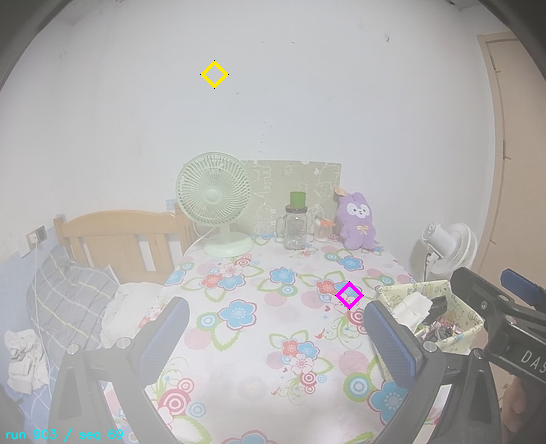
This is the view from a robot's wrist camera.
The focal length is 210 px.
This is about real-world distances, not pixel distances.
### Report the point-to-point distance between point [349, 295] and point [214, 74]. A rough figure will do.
84 cm

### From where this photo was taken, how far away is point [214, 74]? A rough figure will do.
57 cm

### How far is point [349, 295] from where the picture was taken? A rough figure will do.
48 cm

